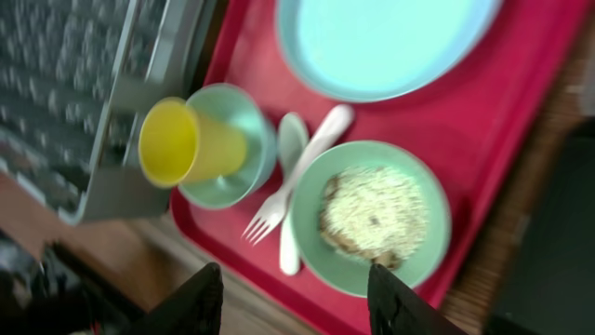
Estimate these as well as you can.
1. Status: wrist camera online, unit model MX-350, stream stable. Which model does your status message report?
MX-350
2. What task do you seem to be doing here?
Probably clearing up after a meal
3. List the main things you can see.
Tray, bowls, cups, fork, another utensil, food, metal rack, gripper fingers
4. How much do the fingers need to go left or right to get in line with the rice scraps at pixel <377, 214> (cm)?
6.9 to the right
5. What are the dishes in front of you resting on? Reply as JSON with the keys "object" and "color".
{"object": "tray", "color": "red"}
